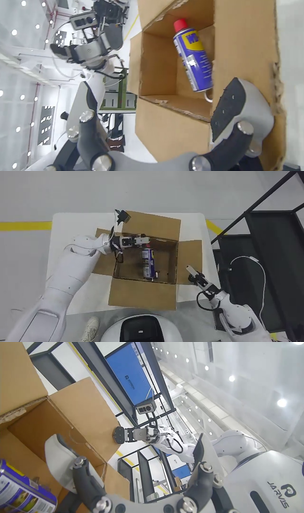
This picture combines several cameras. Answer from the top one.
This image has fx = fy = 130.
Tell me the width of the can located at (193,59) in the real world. Around 6.2 cm across.
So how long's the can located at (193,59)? Around 19.6 cm, longest side.
